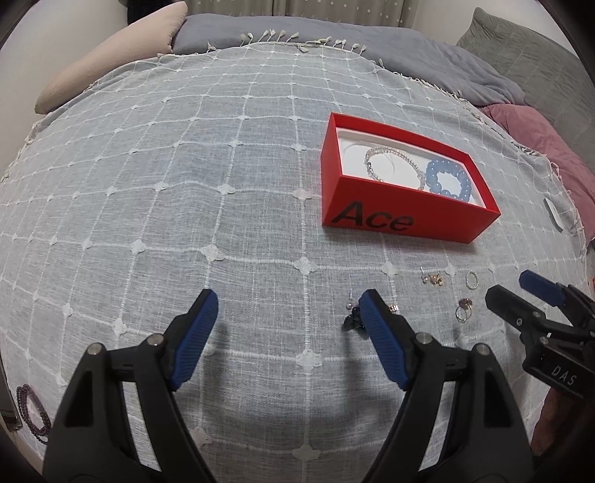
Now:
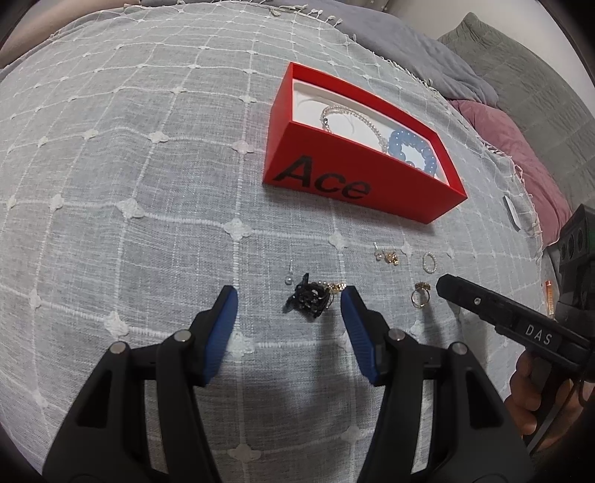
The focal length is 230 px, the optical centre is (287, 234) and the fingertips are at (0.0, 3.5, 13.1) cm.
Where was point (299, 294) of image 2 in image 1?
[354, 314]
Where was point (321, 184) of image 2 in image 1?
[371, 221]
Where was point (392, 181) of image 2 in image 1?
[431, 212]
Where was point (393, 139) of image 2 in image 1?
[429, 170]
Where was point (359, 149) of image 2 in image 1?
[401, 191]
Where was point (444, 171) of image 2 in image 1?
[479, 191]
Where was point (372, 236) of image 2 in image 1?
[418, 262]
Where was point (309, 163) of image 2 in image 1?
[360, 206]
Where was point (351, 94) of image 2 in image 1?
[389, 134]
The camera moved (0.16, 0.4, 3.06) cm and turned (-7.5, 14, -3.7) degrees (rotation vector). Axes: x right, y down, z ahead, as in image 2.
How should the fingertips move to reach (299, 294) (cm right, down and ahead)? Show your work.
Same point in image 1: (354, 314)
Lens distortion: too large to triangulate
Depth ≈ 13.2 cm
Right of the camera = (x − centre x) × depth ÷ focal length = (299 − 287) × 13.2 ÷ 230 = 0.7 cm
Down from the camera = (y − centre y) × depth ÷ focal length = (294 − 234) × 13.2 ÷ 230 = 3.4 cm
Offset = (right, down, depth) − fingertips = (0.7, 3.4, 13.2) − (0.0, 3.5, 13.1) = (0.7, -0.1, 0.1) cm
Between the fingers? yes
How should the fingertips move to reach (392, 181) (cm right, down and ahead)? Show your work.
Same point in image 1: (431, 212)
Lens distortion: too large to triangulate
Depth ≈ 15.2 cm
Right of the camera ≈ 7.6 cm
Down from the camera ≈ -3.9 cm
Offset = (right, down, depth) − fingertips = (7.6, -3.9, 15.2) − (0.0, 3.5, 13.1) = (7.6, -7.4, 2.1) cm
Between the fingers? no
